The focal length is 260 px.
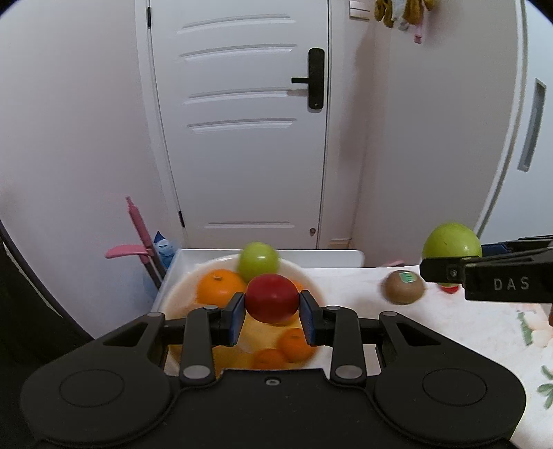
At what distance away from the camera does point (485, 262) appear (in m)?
0.10

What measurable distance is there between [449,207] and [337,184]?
2.435 ft

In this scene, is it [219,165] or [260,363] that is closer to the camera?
[260,363]

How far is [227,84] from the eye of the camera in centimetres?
91.6

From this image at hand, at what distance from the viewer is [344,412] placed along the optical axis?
0.05m

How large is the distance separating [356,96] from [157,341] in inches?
44.62

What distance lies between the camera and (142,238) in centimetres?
45.8

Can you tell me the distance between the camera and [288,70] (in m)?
0.88

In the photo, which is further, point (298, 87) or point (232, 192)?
point (232, 192)

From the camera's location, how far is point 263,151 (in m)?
1.11

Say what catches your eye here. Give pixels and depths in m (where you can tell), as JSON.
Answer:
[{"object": "white fruit bowl", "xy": [311, 283]}, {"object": "green sticker", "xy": [406, 277], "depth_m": 0.306}, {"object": "small red tomato", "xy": [449, 288]}, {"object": "small green apple", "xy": [259, 261], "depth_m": 0.296}, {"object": "pink stick", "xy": [138, 228], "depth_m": 0.441}, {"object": "floral cloth", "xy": [484, 332], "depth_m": 0.258}]

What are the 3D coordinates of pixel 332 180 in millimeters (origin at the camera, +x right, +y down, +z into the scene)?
(282, -284, 1191)

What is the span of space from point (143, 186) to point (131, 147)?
19.5 cm

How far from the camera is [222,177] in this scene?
1.20 meters

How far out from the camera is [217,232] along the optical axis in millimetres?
1404

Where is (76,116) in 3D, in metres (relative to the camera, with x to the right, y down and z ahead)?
(-0.589, -0.371, 0.535)

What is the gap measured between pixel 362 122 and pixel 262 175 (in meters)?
0.52

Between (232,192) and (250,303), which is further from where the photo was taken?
(232,192)
